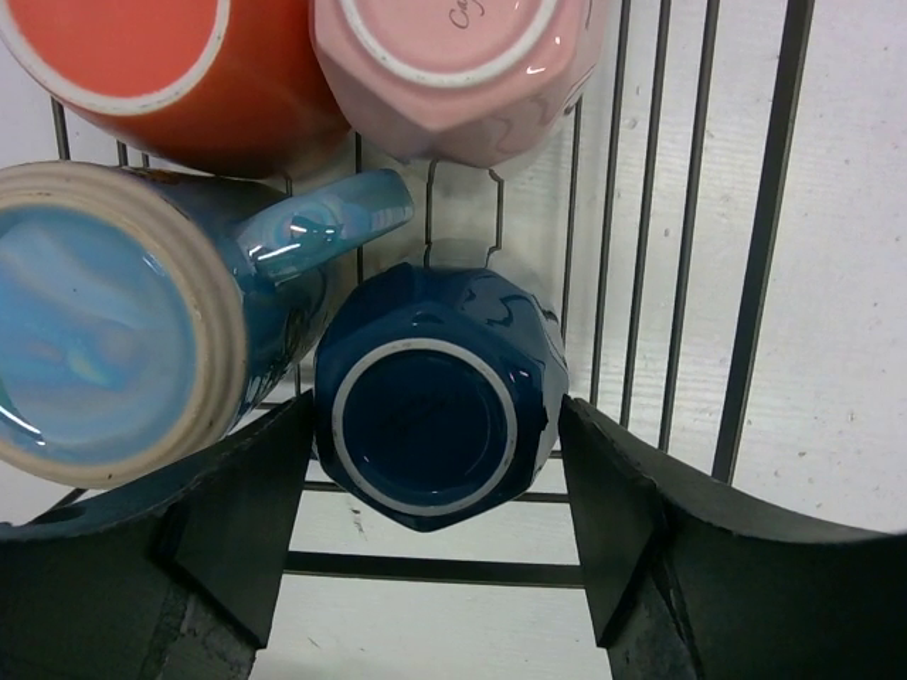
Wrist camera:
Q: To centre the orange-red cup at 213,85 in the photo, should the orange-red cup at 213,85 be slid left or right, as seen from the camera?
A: right
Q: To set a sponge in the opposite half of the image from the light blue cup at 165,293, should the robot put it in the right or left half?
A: right
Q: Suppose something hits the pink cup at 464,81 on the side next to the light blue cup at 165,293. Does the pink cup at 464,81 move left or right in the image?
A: right
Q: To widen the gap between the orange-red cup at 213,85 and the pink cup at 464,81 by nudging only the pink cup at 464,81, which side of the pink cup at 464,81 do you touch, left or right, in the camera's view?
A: left
